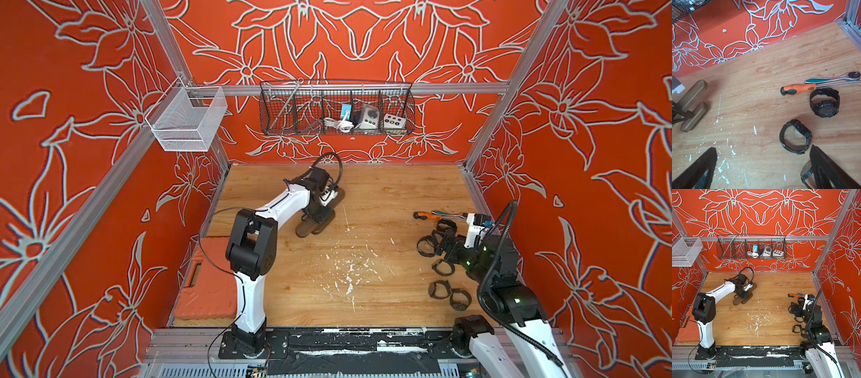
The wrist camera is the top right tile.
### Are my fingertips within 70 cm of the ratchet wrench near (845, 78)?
Yes

